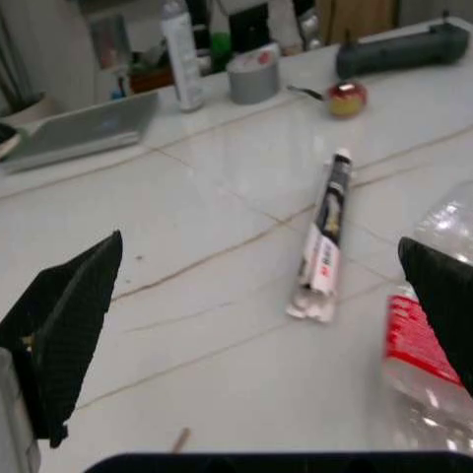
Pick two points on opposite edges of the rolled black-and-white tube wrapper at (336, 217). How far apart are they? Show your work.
True span ≈ 17.3 cm
Edges: (308, 317), (352, 163)
Apparent span = √((352 − 308)² + (317 − 163)²) = 160 px
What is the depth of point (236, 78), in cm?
62.2
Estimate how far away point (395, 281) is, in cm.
28.6
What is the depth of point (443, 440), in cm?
18.8
